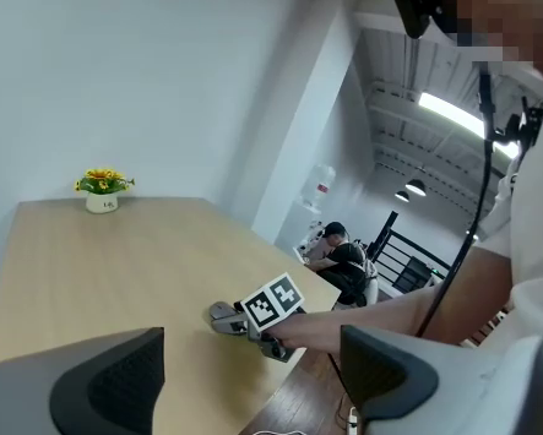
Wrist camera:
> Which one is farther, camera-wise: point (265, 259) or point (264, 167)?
Point (264, 167).
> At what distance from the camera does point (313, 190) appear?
187.4cm.
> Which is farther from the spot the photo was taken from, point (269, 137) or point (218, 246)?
Point (269, 137).
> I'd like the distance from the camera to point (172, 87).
72.5cm.
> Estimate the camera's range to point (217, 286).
49.2cm.
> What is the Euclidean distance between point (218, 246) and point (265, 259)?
19.8cm.
